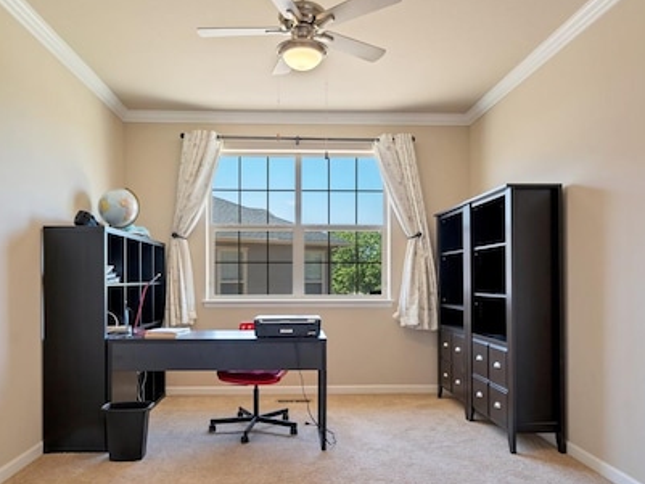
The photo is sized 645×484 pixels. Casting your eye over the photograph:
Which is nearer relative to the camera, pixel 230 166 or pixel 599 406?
pixel 599 406

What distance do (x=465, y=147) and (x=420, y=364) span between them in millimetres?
2148

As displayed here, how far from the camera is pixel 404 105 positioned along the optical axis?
15.8ft

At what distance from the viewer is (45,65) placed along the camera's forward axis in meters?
3.33

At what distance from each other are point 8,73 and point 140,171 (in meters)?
2.01

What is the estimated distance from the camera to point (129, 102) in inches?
182

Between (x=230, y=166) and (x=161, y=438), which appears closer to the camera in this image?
(x=161, y=438)

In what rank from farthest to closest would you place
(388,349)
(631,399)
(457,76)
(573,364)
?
(388,349) → (457,76) → (573,364) → (631,399)

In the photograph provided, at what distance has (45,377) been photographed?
3160mm

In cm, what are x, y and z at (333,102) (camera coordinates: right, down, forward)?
(9, -122, 468)

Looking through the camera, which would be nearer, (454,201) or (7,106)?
(7,106)

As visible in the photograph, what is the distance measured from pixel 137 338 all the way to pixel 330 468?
146 centimetres

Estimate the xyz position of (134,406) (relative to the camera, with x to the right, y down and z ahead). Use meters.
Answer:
(-1.22, 1.06, 3.22)

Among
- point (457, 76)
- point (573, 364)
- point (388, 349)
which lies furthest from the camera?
point (388, 349)

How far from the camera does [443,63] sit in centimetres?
390

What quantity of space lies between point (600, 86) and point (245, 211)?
3.15 m

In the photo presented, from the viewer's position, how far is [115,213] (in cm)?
382

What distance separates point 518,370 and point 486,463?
2.03 ft

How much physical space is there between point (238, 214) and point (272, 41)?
1982 mm

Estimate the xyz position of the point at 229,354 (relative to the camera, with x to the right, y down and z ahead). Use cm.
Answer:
(-60, 72, 323)

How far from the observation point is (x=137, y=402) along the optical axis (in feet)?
10.7

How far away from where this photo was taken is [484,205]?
394 centimetres

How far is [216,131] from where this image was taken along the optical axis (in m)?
4.97
